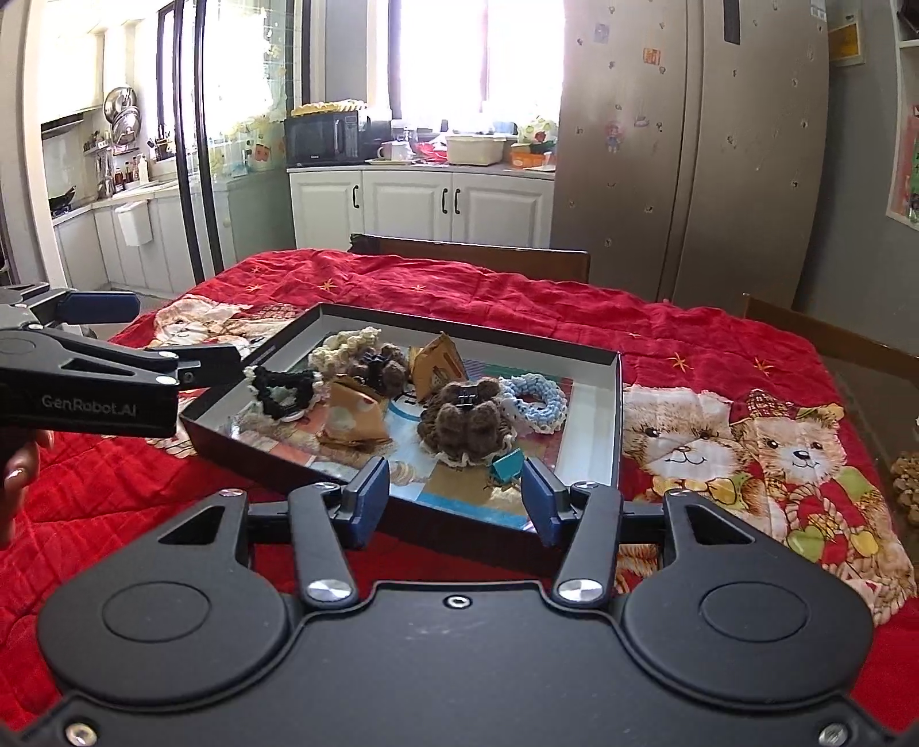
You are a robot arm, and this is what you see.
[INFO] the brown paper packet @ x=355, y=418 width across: 0.042 m
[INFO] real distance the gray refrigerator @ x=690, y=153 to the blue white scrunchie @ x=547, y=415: 1.200 m
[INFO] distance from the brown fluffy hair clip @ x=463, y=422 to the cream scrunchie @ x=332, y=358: 0.152 m
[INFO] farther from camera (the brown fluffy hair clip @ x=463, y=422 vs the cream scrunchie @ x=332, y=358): the cream scrunchie
